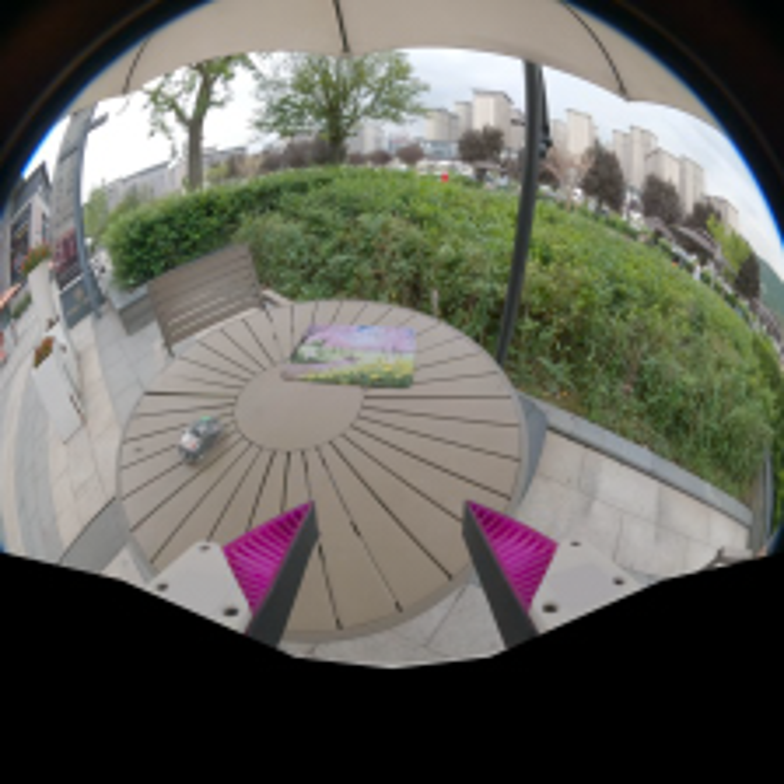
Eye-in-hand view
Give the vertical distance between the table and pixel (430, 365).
It's 0.0 cm up.
